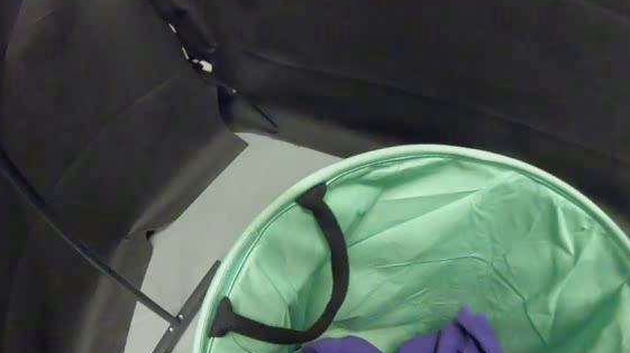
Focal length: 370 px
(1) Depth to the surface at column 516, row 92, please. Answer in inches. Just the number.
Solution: 23.1
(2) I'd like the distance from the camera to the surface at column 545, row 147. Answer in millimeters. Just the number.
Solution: 626
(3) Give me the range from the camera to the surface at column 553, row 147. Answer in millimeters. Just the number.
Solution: 616
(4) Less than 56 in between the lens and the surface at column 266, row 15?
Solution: Yes.
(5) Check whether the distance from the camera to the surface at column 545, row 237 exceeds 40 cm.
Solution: No.
